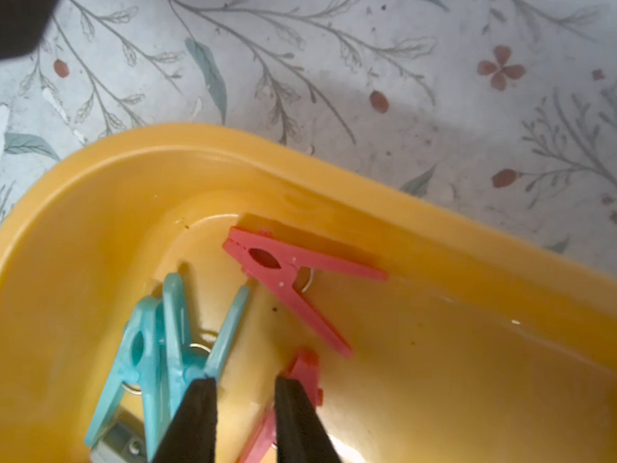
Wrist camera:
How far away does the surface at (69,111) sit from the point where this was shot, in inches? 5.1 inches
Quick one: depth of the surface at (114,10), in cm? 12.7 centimeters
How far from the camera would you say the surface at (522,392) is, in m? 0.139 meters
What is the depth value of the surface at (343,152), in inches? 5.3 inches
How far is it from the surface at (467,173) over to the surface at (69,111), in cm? 15.8 centimeters
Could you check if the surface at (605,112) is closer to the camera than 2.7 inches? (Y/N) N
